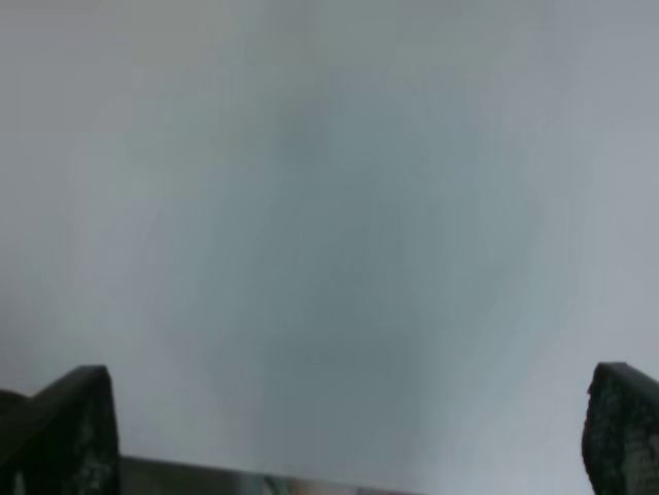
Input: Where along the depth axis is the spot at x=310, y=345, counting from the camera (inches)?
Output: Approximately 12.5 inches
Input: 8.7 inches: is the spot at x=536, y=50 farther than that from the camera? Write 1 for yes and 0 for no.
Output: 1
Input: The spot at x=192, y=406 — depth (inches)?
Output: Approximately 12.7 inches
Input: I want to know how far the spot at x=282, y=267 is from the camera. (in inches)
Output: Approximately 12.6 inches
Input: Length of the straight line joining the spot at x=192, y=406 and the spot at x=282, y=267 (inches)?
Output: Approximately 3.4 inches
